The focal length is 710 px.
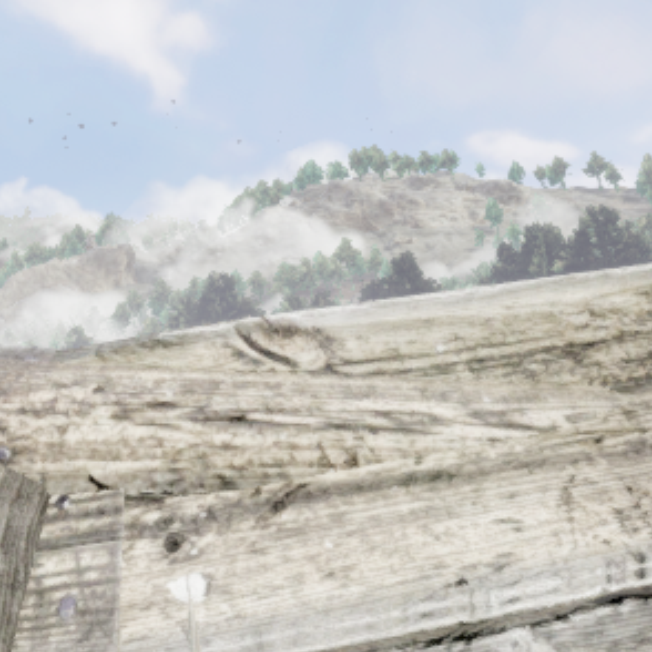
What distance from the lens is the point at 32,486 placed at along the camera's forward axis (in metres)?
1.38

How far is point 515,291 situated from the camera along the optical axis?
1.72 m

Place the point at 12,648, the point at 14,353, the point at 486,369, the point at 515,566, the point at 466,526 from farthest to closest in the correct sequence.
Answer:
the point at 486,369, the point at 14,353, the point at 466,526, the point at 515,566, the point at 12,648

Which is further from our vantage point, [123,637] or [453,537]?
[453,537]

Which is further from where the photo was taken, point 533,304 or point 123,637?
point 533,304

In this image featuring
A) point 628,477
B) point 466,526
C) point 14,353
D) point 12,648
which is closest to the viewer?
point 12,648

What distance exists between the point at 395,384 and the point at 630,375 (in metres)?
0.56

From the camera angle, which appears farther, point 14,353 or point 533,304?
point 533,304

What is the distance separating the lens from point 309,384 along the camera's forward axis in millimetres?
1545

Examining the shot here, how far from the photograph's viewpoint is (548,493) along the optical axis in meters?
1.38

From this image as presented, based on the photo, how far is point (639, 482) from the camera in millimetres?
1390

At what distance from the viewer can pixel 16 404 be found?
4.65 feet

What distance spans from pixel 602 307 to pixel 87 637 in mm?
1299

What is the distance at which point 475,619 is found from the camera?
3.68 feet

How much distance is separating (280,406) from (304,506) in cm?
21

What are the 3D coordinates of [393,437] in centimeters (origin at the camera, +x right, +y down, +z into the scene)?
(13, 22, 151)

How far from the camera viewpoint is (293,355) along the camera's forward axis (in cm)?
161

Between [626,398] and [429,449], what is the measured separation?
477mm

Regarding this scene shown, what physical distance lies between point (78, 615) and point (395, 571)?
497 millimetres

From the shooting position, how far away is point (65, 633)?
1087 millimetres

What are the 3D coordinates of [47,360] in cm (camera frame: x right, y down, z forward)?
(-62, 7, 154)

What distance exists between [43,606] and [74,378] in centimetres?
47

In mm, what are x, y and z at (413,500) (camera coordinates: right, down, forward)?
(151, 310, 1379)
